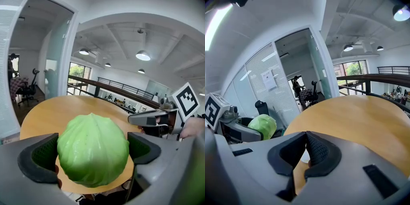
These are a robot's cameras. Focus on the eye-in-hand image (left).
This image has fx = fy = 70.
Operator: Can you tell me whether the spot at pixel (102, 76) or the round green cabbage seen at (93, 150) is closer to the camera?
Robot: round green cabbage seen at (93, 150)
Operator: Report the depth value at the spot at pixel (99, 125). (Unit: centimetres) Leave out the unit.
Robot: 8.3
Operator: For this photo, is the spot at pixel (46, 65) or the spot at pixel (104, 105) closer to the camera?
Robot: spot at pixel (104, 105)
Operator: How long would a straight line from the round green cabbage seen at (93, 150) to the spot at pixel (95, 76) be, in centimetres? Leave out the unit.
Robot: 720.3
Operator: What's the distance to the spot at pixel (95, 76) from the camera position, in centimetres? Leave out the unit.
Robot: 664.5
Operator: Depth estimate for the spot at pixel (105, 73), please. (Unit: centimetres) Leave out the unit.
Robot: 648.3
